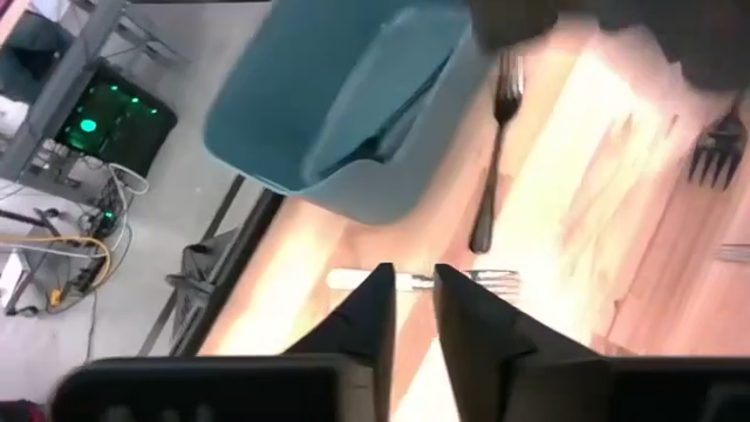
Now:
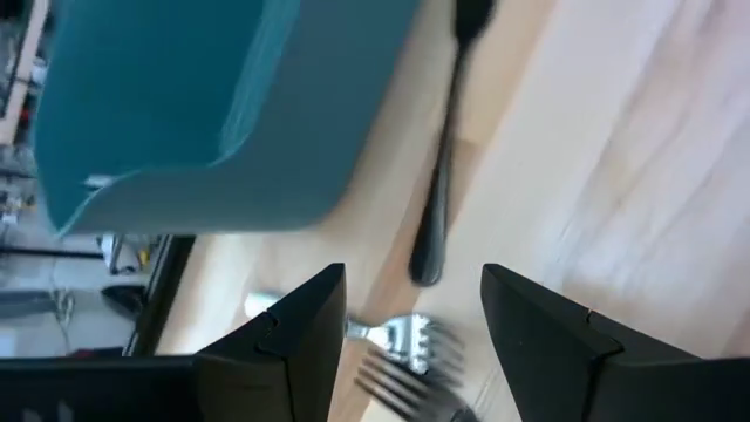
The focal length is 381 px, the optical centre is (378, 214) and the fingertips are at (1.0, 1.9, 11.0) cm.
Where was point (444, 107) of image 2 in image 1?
[491, 155]
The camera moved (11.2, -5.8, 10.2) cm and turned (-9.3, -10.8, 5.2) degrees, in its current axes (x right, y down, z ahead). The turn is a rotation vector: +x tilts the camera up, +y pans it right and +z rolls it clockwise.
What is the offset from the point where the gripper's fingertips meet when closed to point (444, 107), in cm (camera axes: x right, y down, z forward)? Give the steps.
Same point in image 1: (491, 155)
Lens distortion: small
With the camera's turn undone = (491, 155) rotated by (9.3, 10.8, -5.2) degrees = (572, 67)
Parallax in x = 572 - 444 = 128 px
Pixels from centre = 572 - 378 = 194 px
Depth = (focal length * move right - pixels from centre * move ahead) / parallax = (381 * 11.2 - 194 * 10.2) / 128 = (4267.2 - 1978.8) / 128 = 2288.4 / 128 = 17.9 cm
Right of the camera = (x - centre x) * depth / focal length = (444 - 378) * 17.9 / 381 = 3.1 cm
Down from the camera = (y - centre y) * depth / focal length = (107 - 214) * 17.9 / 381 = -5.0 cm
Offset = (right, down, depth) - fingertips = (3.1, -5.0, 17.9) - (1.0, 1.9, 11.0) = (2.1, -6.9, 6.9) cm
Between the fingers? no
